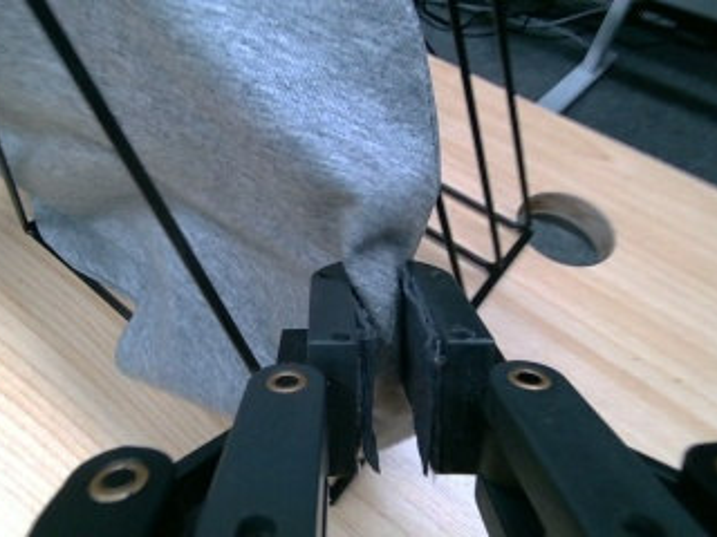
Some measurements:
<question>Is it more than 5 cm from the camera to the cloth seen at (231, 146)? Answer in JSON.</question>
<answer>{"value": true}</answer>
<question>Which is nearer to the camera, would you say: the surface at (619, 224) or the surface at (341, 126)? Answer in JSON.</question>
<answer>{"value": "surface at (341, 126)"}</answer>
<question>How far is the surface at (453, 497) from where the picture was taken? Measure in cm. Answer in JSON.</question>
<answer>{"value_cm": 17.6}</answer>
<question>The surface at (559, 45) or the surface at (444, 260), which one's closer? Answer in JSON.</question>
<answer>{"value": "surface at (444, 260)"}</answer>
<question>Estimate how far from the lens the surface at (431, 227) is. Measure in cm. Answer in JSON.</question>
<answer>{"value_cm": 24.7}</answer>
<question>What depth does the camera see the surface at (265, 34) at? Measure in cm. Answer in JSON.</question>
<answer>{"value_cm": 10.7}</answer>
